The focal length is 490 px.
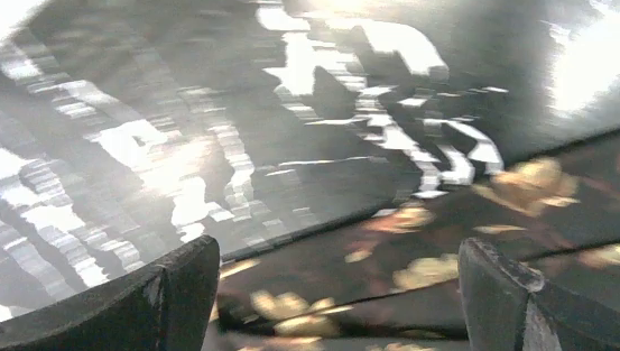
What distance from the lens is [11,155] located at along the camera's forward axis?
0.236 m

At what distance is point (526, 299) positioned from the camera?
0.088 metres

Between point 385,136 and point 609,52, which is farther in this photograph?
point 385,136

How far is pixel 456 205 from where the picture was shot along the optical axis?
0.583 feet

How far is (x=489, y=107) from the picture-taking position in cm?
16.2

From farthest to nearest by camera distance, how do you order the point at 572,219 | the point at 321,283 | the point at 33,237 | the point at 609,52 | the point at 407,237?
1. the point at 33,237
2. the point at 321,283
3. the point at 407,237
4. the point at 572,219
5. the point at 609,52

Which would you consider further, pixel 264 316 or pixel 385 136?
pixel 264 316

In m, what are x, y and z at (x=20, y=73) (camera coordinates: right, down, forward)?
(-0.120, -0.042, 0.216)

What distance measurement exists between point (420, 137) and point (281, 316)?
0.107 meters

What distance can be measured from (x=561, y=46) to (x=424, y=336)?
0.423ft

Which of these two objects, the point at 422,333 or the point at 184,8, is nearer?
the point at 184,8

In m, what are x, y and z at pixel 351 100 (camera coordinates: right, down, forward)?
(0.016, -0.027, 0.177)

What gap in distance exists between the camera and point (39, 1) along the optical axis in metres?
0.201

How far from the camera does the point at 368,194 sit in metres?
0.188

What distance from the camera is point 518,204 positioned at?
17.1 centimetres

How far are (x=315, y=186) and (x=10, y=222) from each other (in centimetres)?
16.1

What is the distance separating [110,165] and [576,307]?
194 mm

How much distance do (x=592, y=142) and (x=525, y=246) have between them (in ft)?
0.149

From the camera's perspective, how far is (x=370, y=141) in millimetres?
180

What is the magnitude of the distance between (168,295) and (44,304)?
0.194 m

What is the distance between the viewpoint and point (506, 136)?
164 millimetres

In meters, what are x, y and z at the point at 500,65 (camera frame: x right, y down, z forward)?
(0.063, -0.036, 0.156)

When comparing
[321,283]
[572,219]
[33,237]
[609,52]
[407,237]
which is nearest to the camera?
[609,52]
